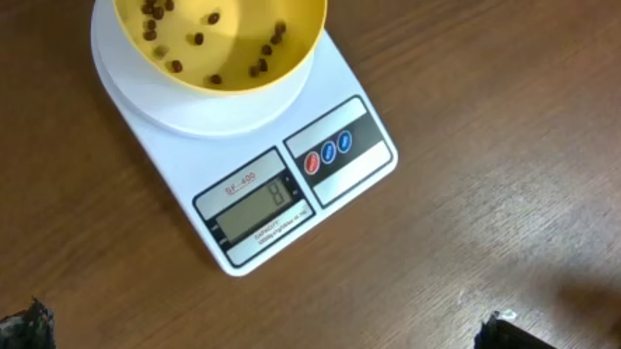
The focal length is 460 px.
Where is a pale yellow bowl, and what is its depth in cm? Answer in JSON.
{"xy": [253, 6], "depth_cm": 29.6}
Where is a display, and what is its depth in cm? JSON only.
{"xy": [268, 198], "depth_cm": 31.0}
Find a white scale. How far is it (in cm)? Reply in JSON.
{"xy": [268, 156], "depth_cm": 30.9}
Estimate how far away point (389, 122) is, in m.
0.356
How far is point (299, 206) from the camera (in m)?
0.315
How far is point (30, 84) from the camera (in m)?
0.303
